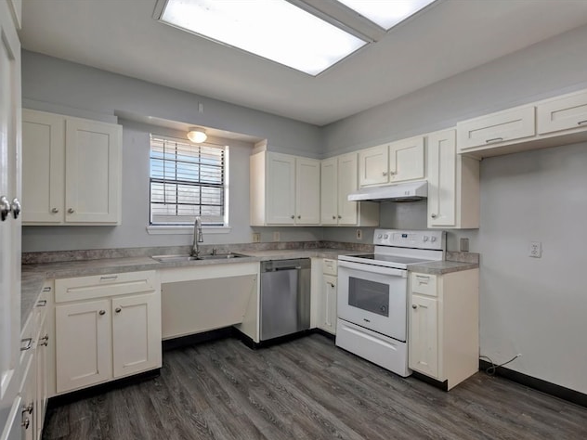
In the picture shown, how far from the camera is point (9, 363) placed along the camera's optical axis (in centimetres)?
87

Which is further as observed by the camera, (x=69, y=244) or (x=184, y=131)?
(x=184, y=131)

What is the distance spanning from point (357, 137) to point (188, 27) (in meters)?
2.36

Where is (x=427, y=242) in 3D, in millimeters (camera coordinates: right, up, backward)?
(1311, -222, -3074)

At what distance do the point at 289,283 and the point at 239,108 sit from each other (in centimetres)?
204

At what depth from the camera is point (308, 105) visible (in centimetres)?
358

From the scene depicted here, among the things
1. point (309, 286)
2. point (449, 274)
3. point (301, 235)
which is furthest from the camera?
point (301, 235)

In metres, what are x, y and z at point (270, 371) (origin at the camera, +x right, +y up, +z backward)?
(-0.20, -1.32, -2.74)

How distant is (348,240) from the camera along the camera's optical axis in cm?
405

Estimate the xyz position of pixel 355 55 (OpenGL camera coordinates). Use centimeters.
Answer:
(48, 129, -247)

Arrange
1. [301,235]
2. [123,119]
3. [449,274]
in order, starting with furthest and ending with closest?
[301,235], [123,119], [449,274]

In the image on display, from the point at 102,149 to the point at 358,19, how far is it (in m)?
2.19

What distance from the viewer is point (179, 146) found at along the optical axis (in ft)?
11.1

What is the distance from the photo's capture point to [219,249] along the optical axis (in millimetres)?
3531

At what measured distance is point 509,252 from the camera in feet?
8.64

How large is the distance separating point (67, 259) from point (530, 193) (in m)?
3.87

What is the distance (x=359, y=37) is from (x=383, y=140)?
1.54 m

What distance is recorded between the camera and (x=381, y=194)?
3.03 m

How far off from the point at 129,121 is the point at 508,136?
327 cm

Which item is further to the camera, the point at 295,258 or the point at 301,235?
the point at 301,235

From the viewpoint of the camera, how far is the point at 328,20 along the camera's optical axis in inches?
77.7

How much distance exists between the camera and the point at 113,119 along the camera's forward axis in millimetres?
2762

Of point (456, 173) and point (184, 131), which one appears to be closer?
point (456, 173)
